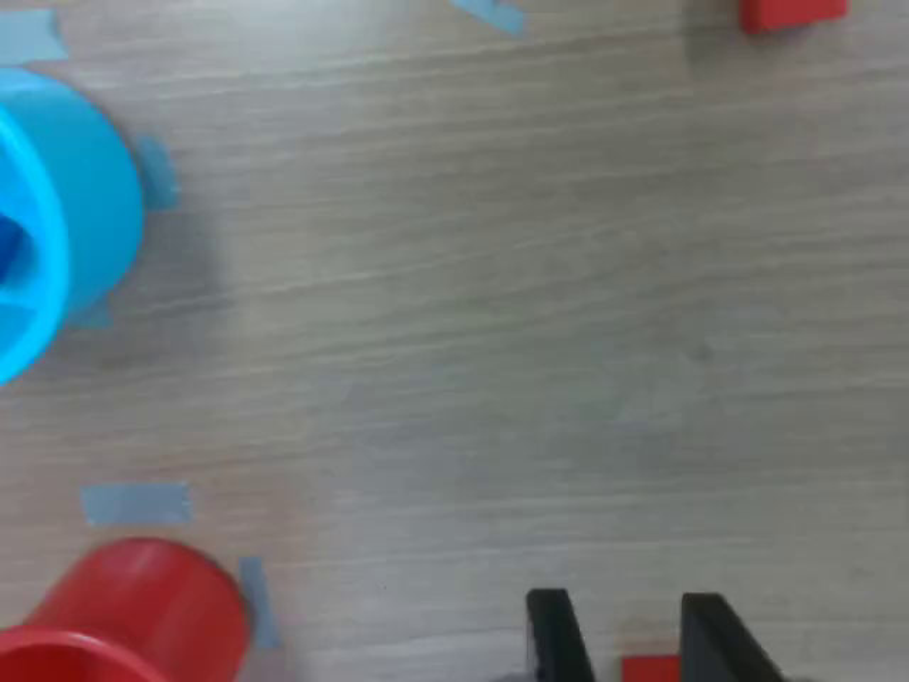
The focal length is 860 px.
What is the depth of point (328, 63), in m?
0.289
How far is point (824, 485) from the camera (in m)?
0.325
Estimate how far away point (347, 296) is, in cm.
31.5
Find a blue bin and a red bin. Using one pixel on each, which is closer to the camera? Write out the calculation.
Blue bin: pixel (71, 191), depth: about 24.6 cm
Red bin: pixel (147, 610), depth: about 31.2 cm
Depths: 24.6 < 31.2
Closer to the camera: blue bin
